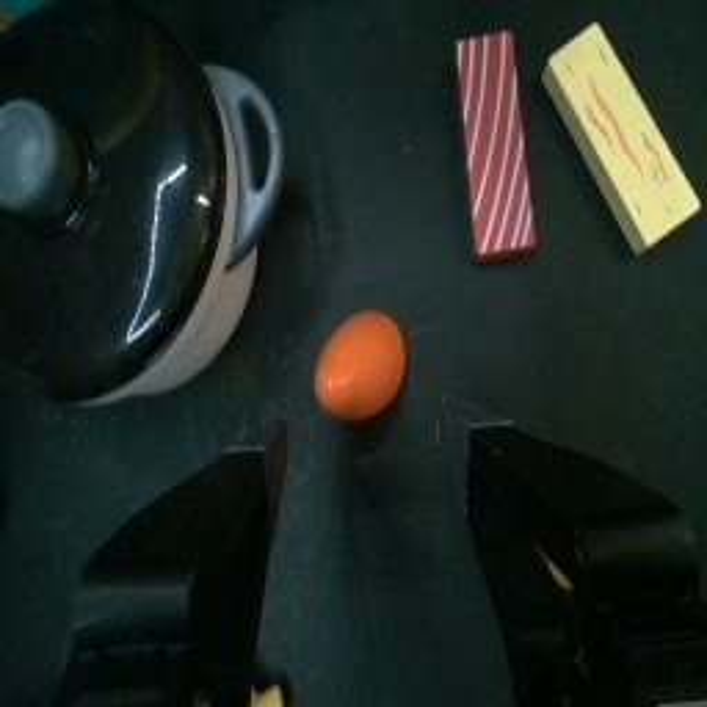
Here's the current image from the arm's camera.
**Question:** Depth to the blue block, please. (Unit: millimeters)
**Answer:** No blue block visible.

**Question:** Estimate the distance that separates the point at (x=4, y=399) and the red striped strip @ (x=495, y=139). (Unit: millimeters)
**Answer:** 259 mm.

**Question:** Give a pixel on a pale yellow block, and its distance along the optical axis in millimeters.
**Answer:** (x=633, y=131), 184 mm

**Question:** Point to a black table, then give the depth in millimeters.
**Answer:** (x=633, y=360), 187 mm

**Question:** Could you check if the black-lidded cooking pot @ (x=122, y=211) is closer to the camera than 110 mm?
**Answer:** Nope.

